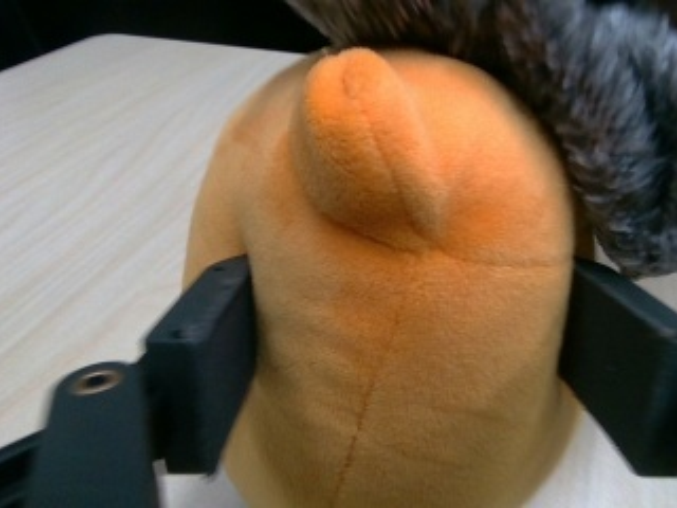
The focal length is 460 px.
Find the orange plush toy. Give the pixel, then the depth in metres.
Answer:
[392,318], 0.073 metres

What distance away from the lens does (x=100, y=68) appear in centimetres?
47.6

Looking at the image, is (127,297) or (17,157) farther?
(17,157)

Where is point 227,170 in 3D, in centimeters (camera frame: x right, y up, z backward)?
(-2.2, 1.7, -9.4)

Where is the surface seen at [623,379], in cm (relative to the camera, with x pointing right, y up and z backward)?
(4.7, -2.1, -7.2)

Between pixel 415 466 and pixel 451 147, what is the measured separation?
0.177 feet

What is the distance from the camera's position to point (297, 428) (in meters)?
0.083

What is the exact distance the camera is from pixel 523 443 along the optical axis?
0.083 metres

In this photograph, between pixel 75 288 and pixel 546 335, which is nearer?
pixel 546 335

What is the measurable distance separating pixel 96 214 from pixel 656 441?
0.971 feet

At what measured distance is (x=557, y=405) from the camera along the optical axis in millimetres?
92

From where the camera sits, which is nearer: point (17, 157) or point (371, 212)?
point (371, 212)

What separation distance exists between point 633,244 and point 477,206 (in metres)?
0.039

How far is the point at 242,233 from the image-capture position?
9.1 centimetres

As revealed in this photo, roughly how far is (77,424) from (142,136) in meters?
0.343

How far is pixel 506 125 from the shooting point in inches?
2.90

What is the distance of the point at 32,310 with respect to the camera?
0.228 meters

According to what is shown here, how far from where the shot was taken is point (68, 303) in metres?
0.230
